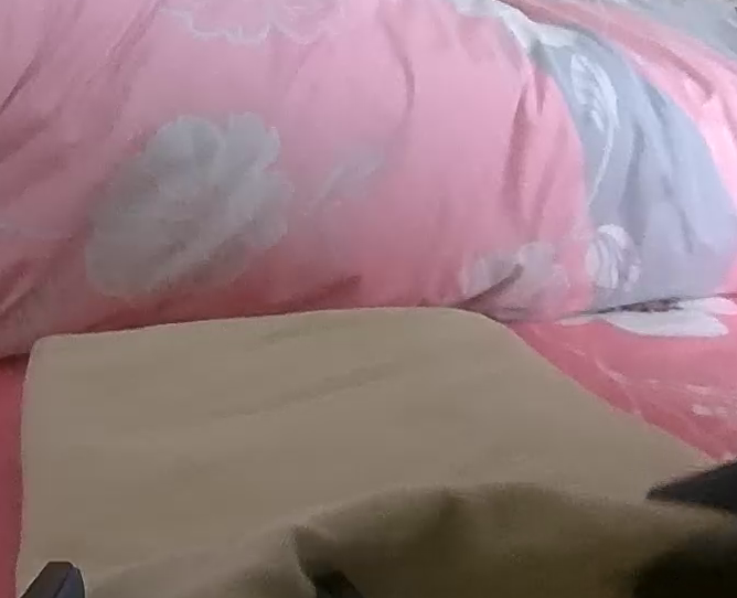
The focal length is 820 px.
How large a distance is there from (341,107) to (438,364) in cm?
17.4

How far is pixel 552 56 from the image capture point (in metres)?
0.55

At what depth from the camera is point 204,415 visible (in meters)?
0.27

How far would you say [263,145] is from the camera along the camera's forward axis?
0.42m

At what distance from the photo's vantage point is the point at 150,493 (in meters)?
0.22

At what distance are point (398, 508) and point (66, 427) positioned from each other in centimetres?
14.2

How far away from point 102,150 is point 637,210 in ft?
1.21

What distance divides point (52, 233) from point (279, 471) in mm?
219

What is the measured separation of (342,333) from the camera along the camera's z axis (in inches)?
13.65

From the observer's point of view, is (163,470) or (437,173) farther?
(437,173)

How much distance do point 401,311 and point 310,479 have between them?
0.15 m

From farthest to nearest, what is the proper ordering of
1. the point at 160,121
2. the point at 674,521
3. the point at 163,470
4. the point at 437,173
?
the point at 437,173 > the point at 160,121 > the point at 163,470 > the point at 674,521

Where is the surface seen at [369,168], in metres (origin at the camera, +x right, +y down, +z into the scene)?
(0.002, -0.072, 0.457)

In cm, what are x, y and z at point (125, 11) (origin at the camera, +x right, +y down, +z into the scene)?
(-11.6, -14.8, 39.0)

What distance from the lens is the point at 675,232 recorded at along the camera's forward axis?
590 mm

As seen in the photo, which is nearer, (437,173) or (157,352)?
(157,352)

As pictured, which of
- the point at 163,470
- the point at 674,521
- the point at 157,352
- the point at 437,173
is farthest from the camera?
the point at 437,173

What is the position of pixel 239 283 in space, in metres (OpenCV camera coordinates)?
(-0.069, -0.009, 0.442)

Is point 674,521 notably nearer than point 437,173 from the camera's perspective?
Yes

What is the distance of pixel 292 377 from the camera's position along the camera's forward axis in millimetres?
304

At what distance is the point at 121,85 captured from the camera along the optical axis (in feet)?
1.27

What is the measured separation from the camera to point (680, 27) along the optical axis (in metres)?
0.77

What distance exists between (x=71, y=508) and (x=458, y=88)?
1.176 ft
